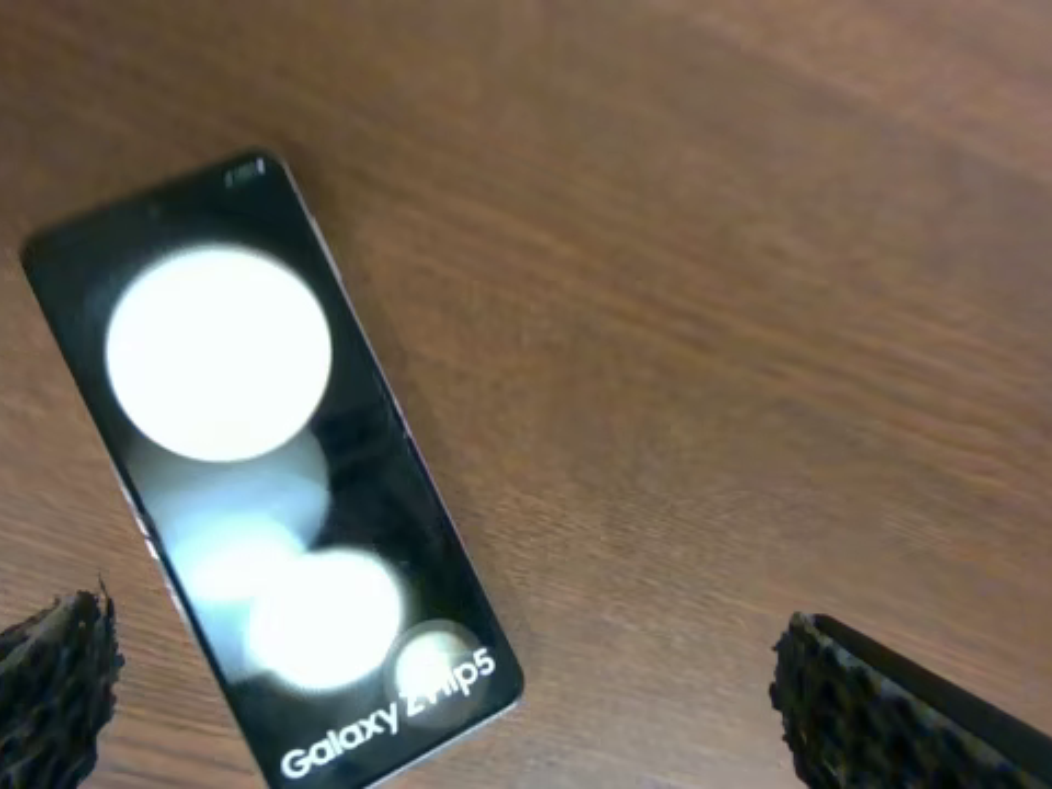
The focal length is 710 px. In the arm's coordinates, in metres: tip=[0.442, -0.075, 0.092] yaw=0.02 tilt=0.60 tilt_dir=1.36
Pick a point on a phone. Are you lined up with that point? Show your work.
Phone: pixel (301, 538)
Going straight down, the gripper lands at: (400, 569)
Offset right in the picture ≈ -0.026 m
Offset up in the picture ≈ 0.009 m
Picture right, in the arm's axes = (cos(yaw), sin(yaw)) = (cos(0.02), sin(0.02)) = (1.000, 0.020)
Picture up, in the arm's axes = (-sin(yaw), cos(yaw)) = (-0.020, 1.000)
Move = offset right · picture right + offset up · picture up = -0.026 · (1.000, 0.020) + 0.009 · (-0.020, 1.000) = (-0.026, 0.008) m
Goal = tip + move = (0.442, -0.075) + (-0.026, 0.008) = (0.416, -0.067) m
Length of the move = √((-0.026)² + 0.008²) = 0.027 m
Lined up (within 0.02 m)? 0.027 ≥ 0.02, so no
